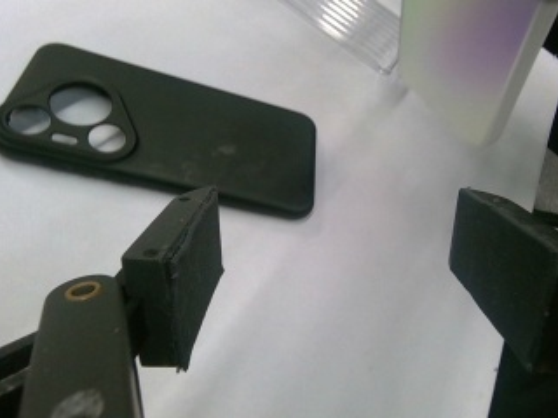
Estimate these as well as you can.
* **real length of the black phone case near x=210, y=136:** 16.4cm
* **measured depth of the black phone case near x=210, y=136:** 21.4cm
